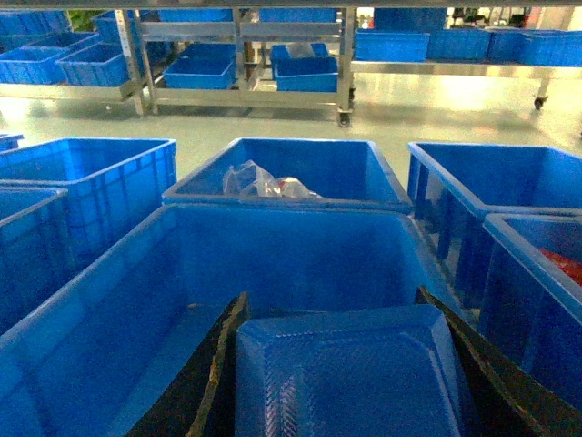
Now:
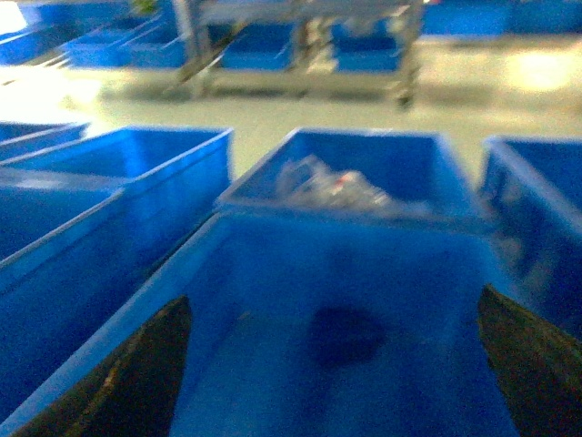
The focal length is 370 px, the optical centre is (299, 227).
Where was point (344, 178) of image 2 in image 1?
[285, 180]
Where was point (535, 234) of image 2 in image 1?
[448, 219]
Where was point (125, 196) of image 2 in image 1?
[66, 197]
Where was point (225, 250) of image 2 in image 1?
[170, 240]
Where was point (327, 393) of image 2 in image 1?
hidden
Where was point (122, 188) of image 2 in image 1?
[63, 188]
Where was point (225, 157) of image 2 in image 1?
[169, 168]
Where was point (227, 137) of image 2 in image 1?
[171, 147]
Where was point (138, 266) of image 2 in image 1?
[81, 266]
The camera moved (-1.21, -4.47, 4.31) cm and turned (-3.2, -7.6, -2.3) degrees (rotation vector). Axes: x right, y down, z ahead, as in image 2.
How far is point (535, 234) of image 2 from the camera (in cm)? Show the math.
In image 1: (448, 219)
Lens distortion: small
With the camera's turn undone = (448, 219) rotated by (3.2, 7.6, 2.3) degrees = (510, 204)
Disparity in y = 204 − 234 = -30 px
Pixels from centre = 204 − 227 = -23 px
Depth = (focal length × move down − pixels from centre × move ahead) / disparity = (370 × (-4.47) − (-23) × 4.31) / (-30) = (-1653.9 − (-99.13)) / (-30) = -1554.77 / (-30) = 51.8 cm
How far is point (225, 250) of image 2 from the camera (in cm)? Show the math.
In image 1: (170, 240)
Lens distortion: small
With the camera's turn undone = (170, 240) rotated by (3.2, 7.6, 2.3) degrees = (223, 215)
Disparity in y = 215 − 250 = -35 px
Pixels from centre = 215 − 227 = -12 px
Depth = (focal length × move down − pixels from centre × move ahead) / disparity = (370 × (-4.47) − (-12) × 4.31) / (-35) = (-1653.9 − (-51.72)) / (-35) = -1602.18 / (-35) = 45.8 cm
